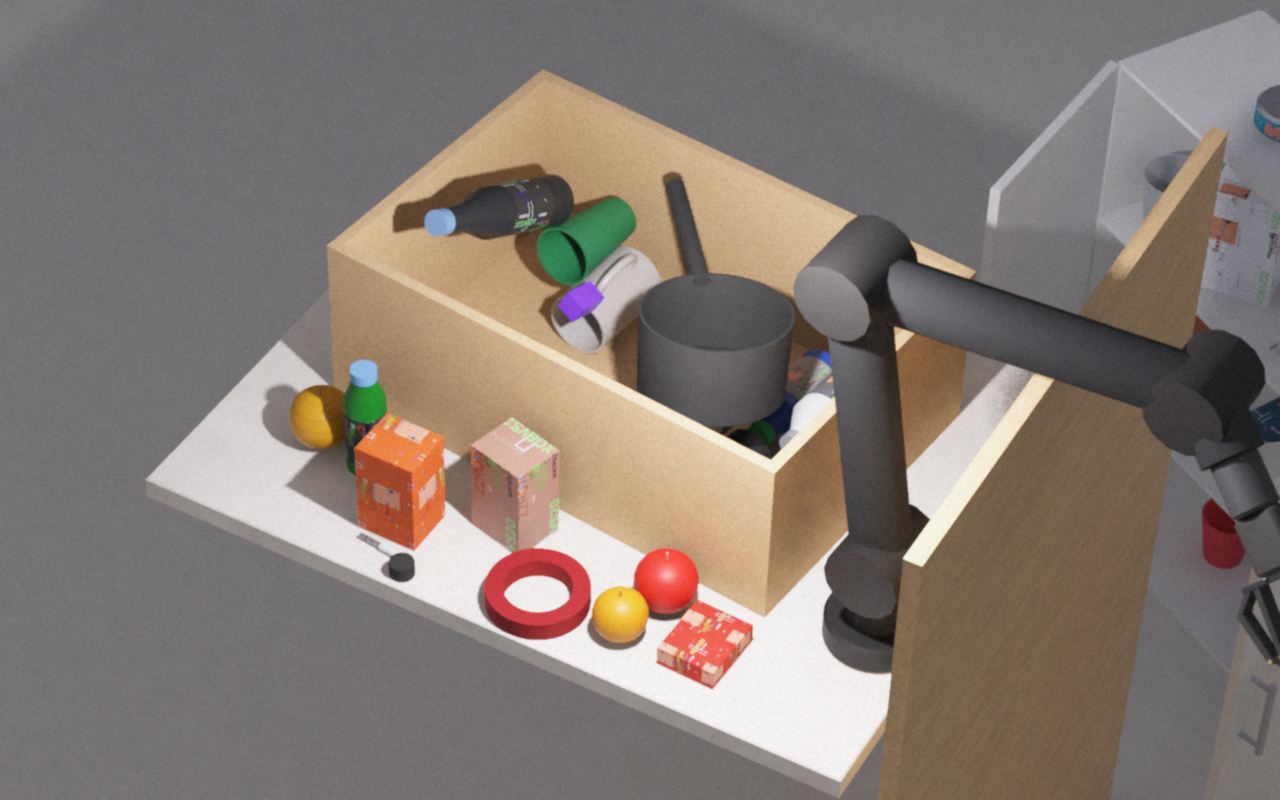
(1) For this image, determine the depth of the box at (400, 481). Give it in metres.
Solution: 3.75
(2) Can you tell if the cap at (401, 567) is more than 6m away from the camera?
Solution: no
(3) Please report the distance between the lens and the block at (581, 301). Give it in metres.
Solution: 3.96
(4) How far from the camera would you say the point at (605, 26) is, in metres?
Solution: 5.77
